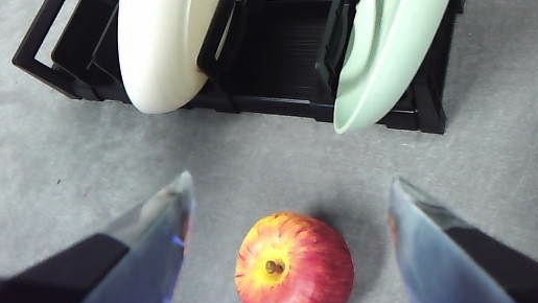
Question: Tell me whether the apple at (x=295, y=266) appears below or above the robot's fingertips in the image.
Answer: Below.

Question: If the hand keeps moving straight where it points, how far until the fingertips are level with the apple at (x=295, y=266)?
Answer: Approx. 102mm.

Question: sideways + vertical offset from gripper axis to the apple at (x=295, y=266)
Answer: Right: 3mm, down: 116mm.

